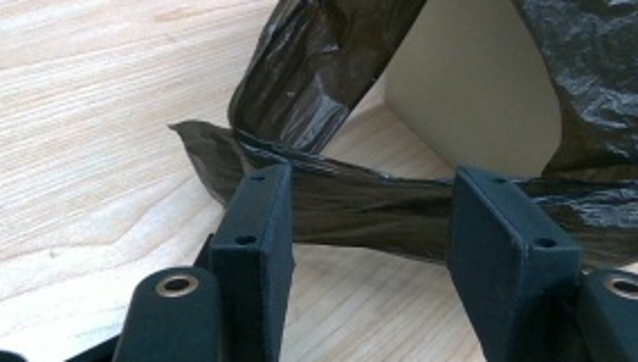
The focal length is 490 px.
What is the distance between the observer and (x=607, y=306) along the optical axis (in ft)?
0.21

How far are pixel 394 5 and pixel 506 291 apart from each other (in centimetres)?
9.9

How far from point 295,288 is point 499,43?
10.6cm

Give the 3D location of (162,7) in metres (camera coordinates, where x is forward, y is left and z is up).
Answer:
(0.250, 0.079, 0.088)

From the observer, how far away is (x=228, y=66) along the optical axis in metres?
0.23

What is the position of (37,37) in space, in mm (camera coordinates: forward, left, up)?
(223, 128, 66)

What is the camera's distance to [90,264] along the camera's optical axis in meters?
0.16

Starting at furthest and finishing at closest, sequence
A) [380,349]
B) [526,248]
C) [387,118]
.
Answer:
[387,118] → [380,349] → [526,248]

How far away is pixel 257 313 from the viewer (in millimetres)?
75

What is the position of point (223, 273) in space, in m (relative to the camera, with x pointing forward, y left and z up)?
(0.074, 0.014, -0.014)

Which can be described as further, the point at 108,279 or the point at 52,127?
the point at 52,127

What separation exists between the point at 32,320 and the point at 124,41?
137 mm

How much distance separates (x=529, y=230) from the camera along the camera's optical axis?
0.08 meters

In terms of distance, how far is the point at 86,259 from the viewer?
160 mm

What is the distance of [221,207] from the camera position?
0.18m

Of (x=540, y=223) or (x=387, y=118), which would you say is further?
(x=387, y=118)

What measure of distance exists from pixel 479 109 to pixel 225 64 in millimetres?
118

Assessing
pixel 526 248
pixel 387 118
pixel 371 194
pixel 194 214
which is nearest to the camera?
pixel 526 248

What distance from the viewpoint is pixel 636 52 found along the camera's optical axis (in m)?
0.10

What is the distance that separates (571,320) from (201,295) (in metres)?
0.05

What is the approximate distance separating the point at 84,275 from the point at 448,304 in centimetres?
12.2

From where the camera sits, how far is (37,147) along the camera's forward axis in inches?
7.28

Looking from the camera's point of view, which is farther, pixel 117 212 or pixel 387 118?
pixel 387 118
